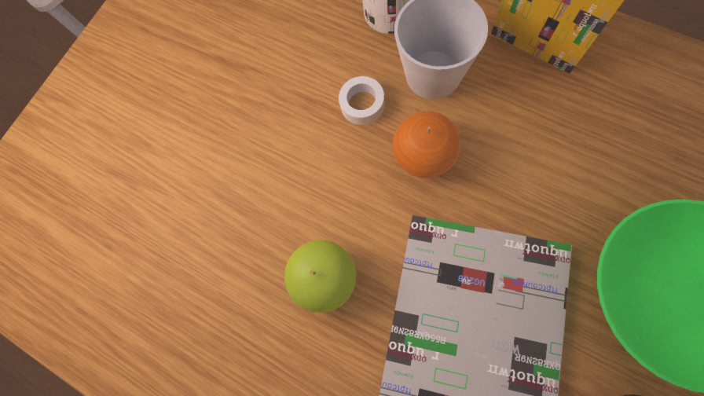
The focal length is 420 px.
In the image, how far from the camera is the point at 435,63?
1.545 feet

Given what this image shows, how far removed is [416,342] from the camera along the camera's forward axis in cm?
39.2

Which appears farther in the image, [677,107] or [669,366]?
[677,107]

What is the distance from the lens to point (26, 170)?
49.5 centimetres

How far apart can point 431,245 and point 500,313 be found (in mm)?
89

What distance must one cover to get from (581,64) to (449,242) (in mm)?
250

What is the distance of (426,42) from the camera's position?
461 mm

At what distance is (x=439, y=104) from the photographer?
46.2 cm

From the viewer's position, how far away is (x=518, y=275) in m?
0.397

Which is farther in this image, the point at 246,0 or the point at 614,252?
the point at 246,0

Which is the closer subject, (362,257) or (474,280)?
(474,280)

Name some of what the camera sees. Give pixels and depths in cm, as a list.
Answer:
- cup (438, 43): 46.3 cm

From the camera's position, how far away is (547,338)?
1.250 feet

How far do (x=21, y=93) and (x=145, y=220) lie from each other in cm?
164.9

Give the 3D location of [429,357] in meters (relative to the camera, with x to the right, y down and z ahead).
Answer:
(0.072, 0.148, 0.387)

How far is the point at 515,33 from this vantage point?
0.452 metres

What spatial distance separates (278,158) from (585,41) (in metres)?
0.332

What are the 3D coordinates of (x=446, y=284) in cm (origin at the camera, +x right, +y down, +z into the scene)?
(9.1, 8.4, 40.2)
